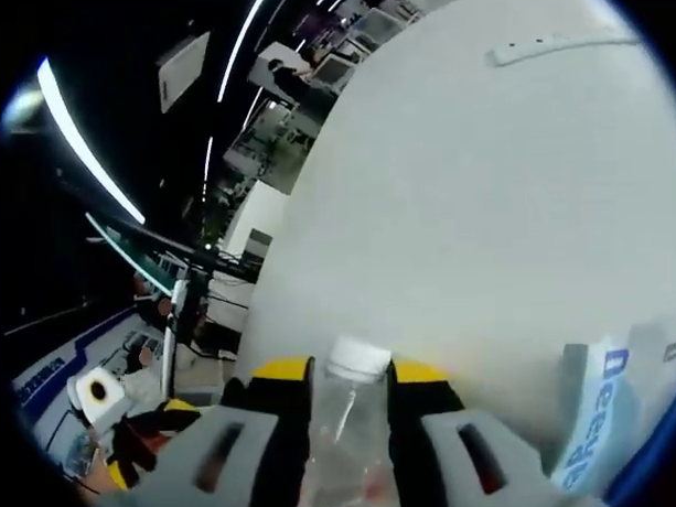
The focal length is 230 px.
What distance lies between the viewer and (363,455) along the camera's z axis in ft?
0.34

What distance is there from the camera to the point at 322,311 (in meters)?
0.21

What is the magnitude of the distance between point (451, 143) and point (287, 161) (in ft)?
16.14

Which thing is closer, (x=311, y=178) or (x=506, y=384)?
(x=506, y=384)

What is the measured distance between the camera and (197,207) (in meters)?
4.40

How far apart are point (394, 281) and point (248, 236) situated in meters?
1.71

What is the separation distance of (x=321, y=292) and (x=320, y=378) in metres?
0.08

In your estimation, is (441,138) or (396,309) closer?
(396,309)

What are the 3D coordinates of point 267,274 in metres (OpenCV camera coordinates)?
(-0.128, 0.038, 0.405)

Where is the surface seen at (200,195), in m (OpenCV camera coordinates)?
(-3.077, -1.297, 4.400)

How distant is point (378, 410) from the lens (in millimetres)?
114

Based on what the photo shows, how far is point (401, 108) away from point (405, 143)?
81 mm

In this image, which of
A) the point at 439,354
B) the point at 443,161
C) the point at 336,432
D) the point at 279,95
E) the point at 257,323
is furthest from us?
the point at 279,95

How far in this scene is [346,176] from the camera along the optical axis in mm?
282

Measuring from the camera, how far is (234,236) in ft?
5.38

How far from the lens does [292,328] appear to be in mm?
244

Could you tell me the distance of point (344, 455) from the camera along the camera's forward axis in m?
0.11

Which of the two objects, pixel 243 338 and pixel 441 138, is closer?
pixel 441 138

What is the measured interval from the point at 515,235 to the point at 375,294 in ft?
0.33

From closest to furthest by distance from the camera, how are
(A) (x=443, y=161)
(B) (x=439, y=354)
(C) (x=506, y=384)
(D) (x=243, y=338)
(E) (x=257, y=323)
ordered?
(C) (x=506, y=384)
(B) (x=439, y=354)
(A) (x=443, y=161)
(E) (x=257, y=323)
(D) (x=243, y=338)

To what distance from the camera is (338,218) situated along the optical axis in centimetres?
25.5

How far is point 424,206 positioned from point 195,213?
5.37m

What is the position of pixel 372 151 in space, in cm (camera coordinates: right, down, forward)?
(4.0, -12.1, 25.4)
